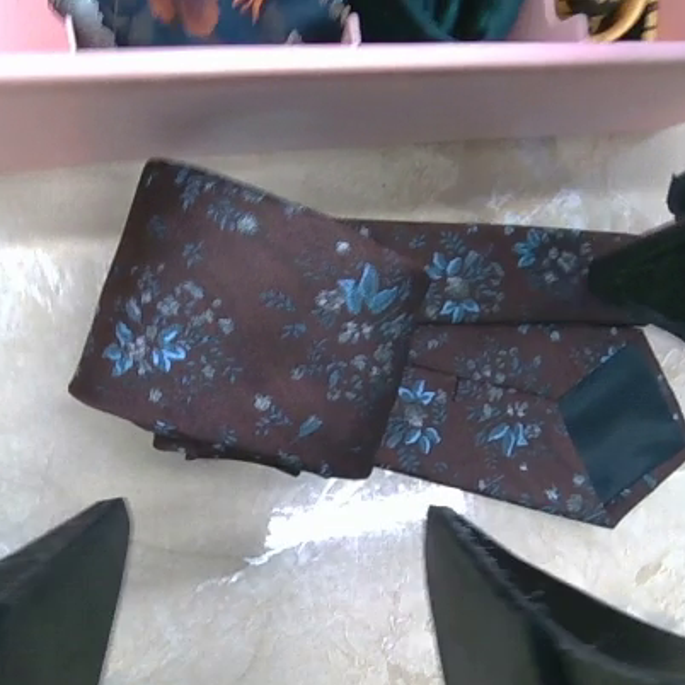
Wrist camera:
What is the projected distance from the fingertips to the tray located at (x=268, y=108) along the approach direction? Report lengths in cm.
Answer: Approx. 8.6 centimeters.
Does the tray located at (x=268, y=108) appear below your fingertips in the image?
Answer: No.
